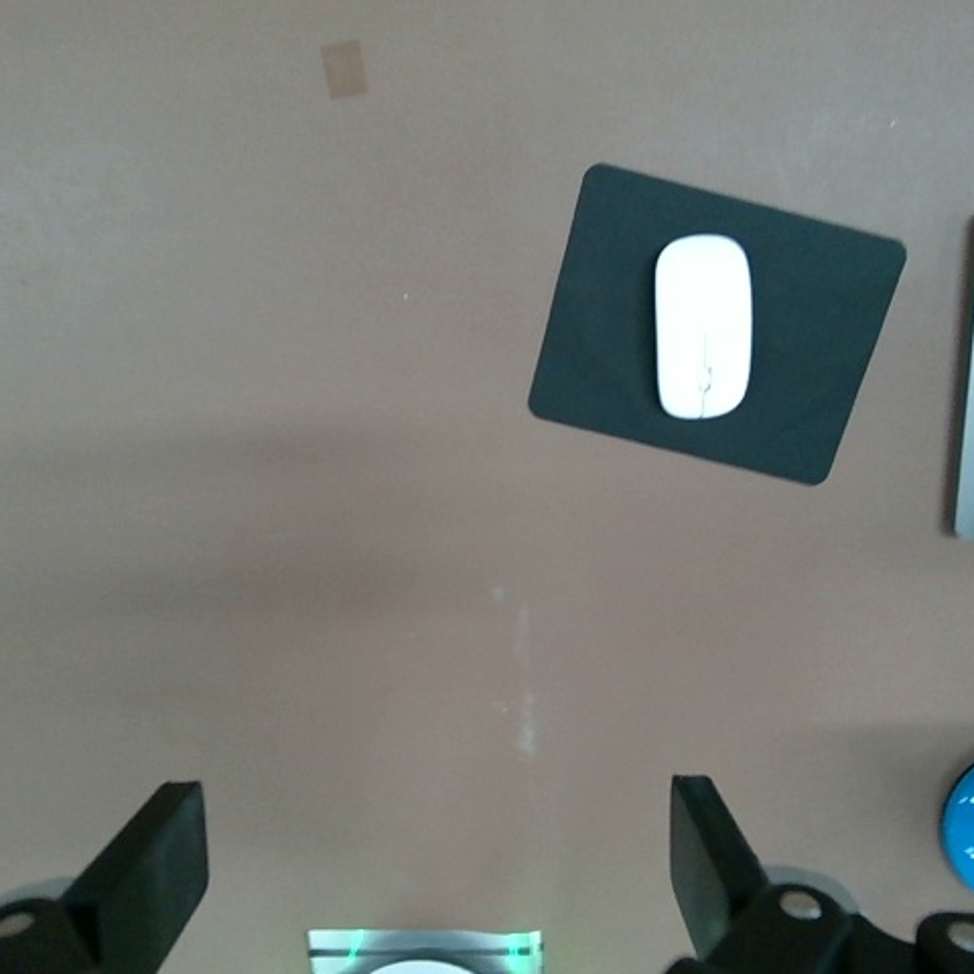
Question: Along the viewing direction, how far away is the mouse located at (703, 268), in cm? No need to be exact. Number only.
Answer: 48

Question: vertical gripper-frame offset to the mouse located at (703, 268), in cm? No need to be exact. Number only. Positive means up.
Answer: 17

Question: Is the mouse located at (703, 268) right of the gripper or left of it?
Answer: right

